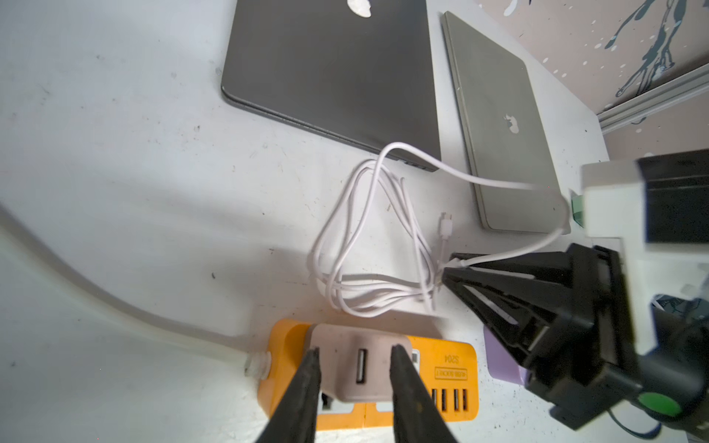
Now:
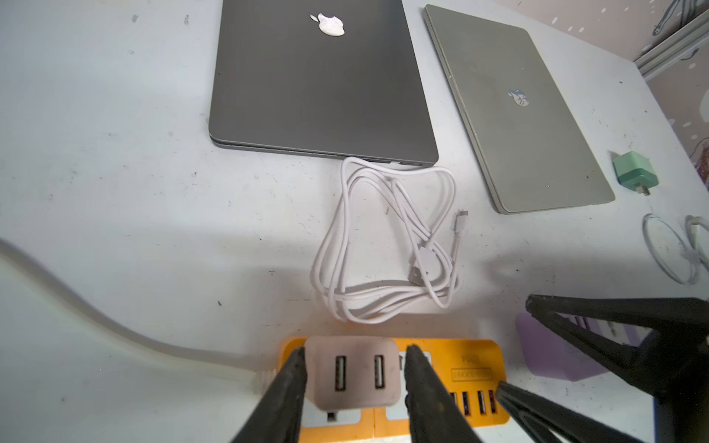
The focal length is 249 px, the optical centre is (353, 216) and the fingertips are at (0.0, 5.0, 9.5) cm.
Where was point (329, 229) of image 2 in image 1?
[332, 214]
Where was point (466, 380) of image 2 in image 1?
[446, 378]
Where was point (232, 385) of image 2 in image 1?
[221, 365]
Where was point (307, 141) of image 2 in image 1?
[322, 120]
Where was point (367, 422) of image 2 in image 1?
[359, 412]
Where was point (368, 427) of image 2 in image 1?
[359, 417]
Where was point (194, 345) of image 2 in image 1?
[183, 319]
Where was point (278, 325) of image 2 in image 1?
[273, 306]
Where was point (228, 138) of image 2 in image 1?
[242, 96]
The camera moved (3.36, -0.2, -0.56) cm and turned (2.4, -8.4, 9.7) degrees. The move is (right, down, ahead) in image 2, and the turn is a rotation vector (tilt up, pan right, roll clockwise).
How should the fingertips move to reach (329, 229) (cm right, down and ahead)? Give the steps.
Match in image 1: (332, 214)
Lens distortion: small
Corrected for the turn = (332, 214) rotated by (-2.4, 8.4, -9.7) degrees = (369, 225)
Shift in x = 369 - 329 = 40 px
Pixels from centre = 369 - 353 = 16 px
Depth = (focal length × move right - pixels from centre × move ahead) / shift = (249 × 3.36 - 16 × (-0.56)) / 40 = (836.64 - (-8.96)) / 40 = 845.6 / 40 = 21.1 cm
Right of the camera = (x - centre x) × depth / focal length = (329 - 353) × 21.1 / 249 = -2.0 cm
Down from the camera = (y - centre y) × depth / focal length = (229 - 216) × 21.1 / 249 = 1.1 cm
From the fingertips = (right, down, depth) - fingertips = (-2.0, 1.1, 21.1) - (0.0, 5.0, 9.5) = (-2.0, -3.9, 11.6) cm
Would the fingertips close on that exact spot? no
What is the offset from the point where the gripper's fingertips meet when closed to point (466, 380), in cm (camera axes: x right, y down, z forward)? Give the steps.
Match in image 1: (446, 378)
Lens distortion: small
Corrected for the turn = (446, 378) rotated by (-2.4, 8.4, -9.7) degrees = (525, 384)
Shift in x = 525 - 466 = 59 px
Pixels from centre = 525 - 353 = 172 px
Depth = (focal length × move right - pixels from centre × move ahead) / shift = (249 × 3.36 - 172 × (-0.56)) / 59 = (836.64 - (-96.32)) / 59 = 932.96 / 59 = 15.8 cm
Right of the camera ≈ 7.2 cm
Down from the camera ≈ 9.7 cm
From the fingertips = (right, down, depth) - fingertips = (7.2, 9.7, 15.8) - (0.0, 5.0, 9.5) = (7.2, 4.7, 6.3) cm
Would the fingertips close on that exact spot? no
